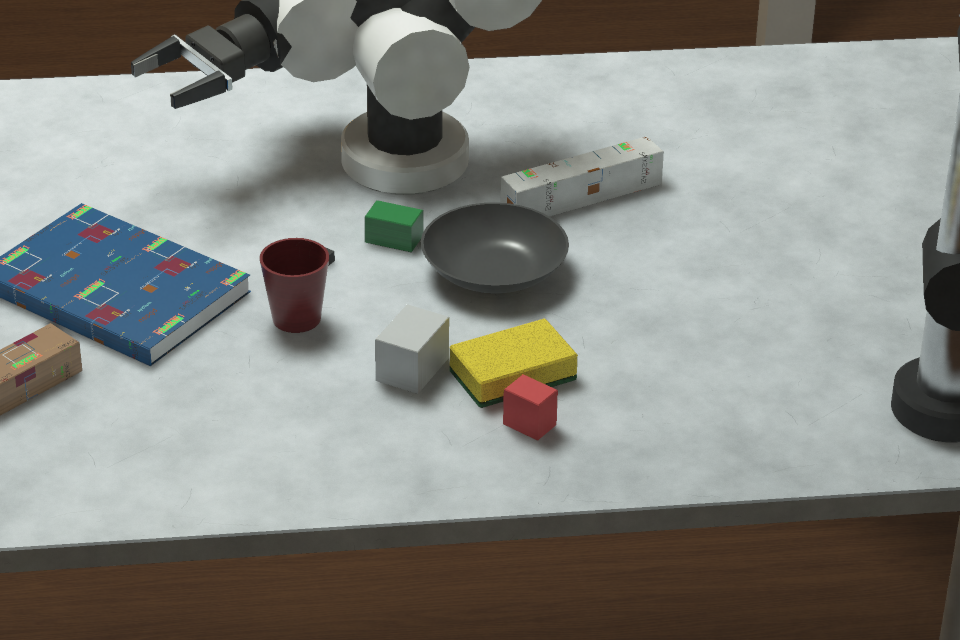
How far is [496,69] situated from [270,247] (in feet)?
1.81

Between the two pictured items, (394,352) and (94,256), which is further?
(94,256)

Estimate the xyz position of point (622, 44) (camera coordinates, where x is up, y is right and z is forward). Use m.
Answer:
(0.536, 0.277, 4.804)

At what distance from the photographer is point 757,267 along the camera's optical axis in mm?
2620

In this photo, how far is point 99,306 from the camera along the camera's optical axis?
251.0 centimetres

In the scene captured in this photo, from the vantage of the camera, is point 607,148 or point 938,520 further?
point 938,520

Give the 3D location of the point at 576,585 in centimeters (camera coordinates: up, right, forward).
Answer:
(-37.9, 13.8, 352.8)

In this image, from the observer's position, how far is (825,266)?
2.62 meters

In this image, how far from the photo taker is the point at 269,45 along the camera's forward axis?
2663 millimetres

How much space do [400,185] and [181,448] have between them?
48.9 centimetres

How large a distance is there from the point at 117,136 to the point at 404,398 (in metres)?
0.59

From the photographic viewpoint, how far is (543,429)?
237.6 centimetres

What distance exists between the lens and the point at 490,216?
104.29 inches

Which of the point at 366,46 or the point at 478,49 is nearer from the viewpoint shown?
the point at 366,46

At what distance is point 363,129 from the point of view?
2.77m

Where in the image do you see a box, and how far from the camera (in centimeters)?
(412, 349), 240.6 centimeters

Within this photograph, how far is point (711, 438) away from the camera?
238.2 centimetres

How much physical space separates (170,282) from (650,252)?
1.678ft
